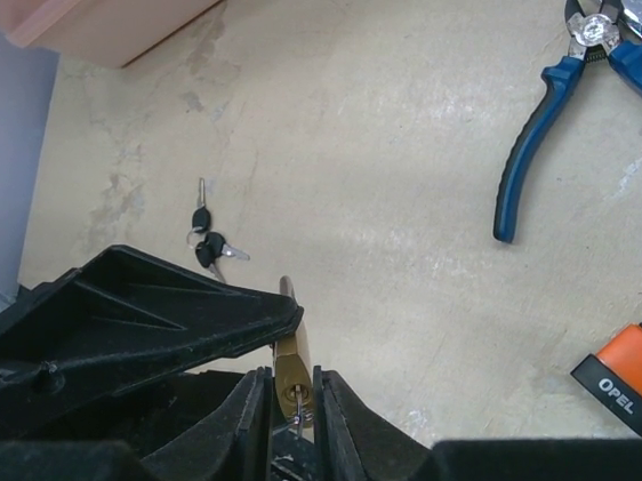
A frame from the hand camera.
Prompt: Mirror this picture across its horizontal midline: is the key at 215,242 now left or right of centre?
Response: Left.

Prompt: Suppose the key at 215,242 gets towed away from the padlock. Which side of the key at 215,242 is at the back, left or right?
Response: Right.

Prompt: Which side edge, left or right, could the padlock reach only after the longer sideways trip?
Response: Left.

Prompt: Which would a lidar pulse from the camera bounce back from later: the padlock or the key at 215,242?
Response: The key.

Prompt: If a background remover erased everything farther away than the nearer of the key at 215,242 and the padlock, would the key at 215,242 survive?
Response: No.

